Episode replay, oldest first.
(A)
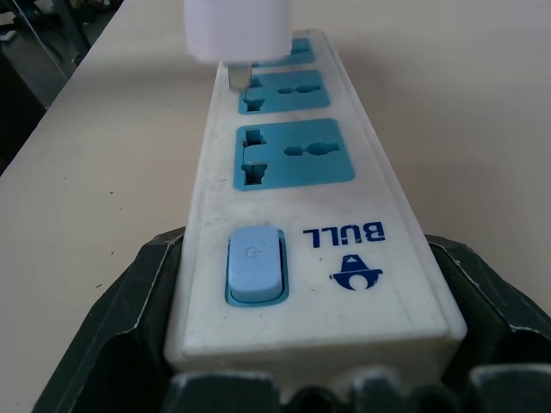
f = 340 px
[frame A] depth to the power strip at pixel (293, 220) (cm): 8
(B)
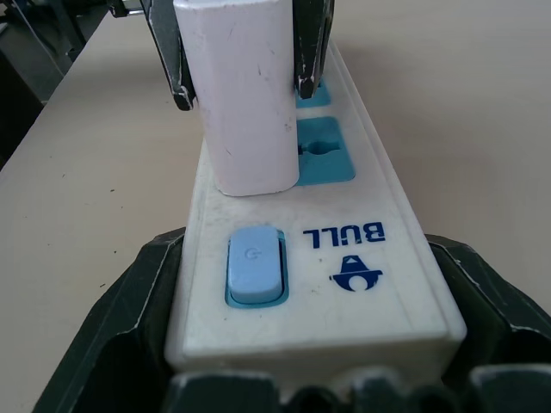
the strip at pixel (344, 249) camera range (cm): 7
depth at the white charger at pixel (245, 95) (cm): 7
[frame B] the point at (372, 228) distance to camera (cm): 8
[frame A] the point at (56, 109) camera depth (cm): 23
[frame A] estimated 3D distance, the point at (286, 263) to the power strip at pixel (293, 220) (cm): 1
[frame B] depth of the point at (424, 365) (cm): 7
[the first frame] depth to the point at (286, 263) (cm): 7
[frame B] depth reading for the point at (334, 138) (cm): 10
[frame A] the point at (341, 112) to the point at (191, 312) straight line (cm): 8
